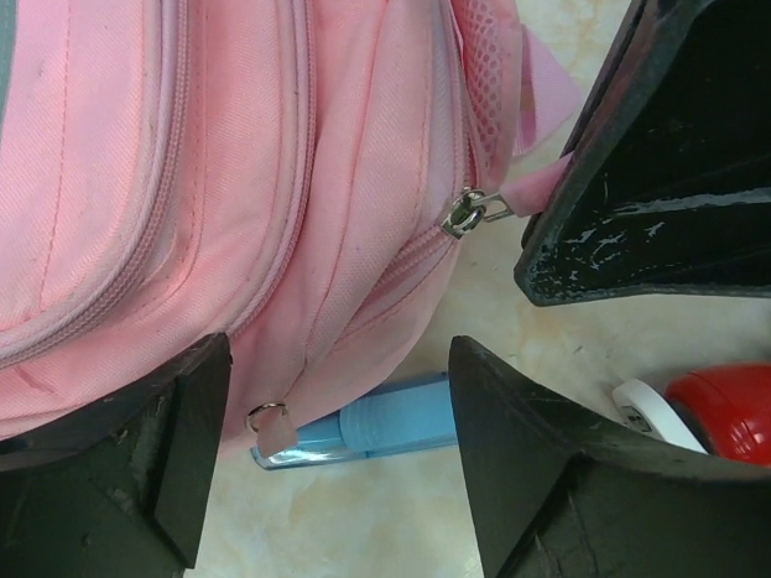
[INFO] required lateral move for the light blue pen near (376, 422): right
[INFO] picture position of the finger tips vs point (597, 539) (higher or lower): higher
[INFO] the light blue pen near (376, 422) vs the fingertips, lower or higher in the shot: lower
